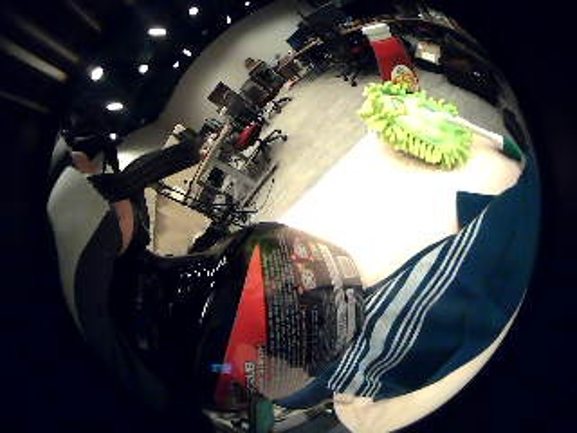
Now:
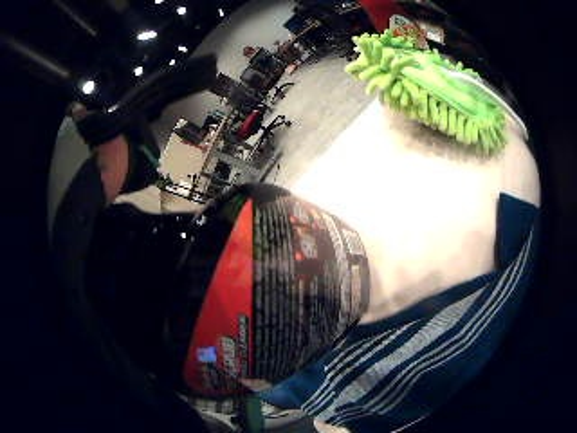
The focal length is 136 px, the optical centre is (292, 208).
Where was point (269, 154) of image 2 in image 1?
[264, 166]
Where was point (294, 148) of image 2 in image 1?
[290, 163]
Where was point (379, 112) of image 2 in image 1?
[373, 141]
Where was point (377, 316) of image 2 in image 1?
[378, 281]
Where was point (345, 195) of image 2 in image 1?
[348, 200]
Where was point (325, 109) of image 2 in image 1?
[320, 126]
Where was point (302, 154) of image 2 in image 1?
[297, 168]
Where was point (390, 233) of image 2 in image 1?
[380, 223]
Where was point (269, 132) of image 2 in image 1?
[265, 145]
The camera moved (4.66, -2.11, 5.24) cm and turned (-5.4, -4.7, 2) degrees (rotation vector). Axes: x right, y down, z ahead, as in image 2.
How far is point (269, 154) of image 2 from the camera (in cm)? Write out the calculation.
Match in image 1: (264, 166)
Lens distortion: small
With the camera's turn undone = (264, 166) rotated by (5.4, 4.7, -2) degrees = (273, 153)
Parallax in x = 273 - 269 = 4 px, too small to triangulate
Depth ≈ 176.3 cm
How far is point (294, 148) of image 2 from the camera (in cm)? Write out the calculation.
Match in image 1: (290, 163)
Lens distortion: small
With the camera's turn undone = (290, 163) rotated by (5.4, 4.7, -2) degrees = (299, 148)
Parallax in x = 299 - 294 = 5 px, too small to triangulate
Depth ≈ 138.8 cm
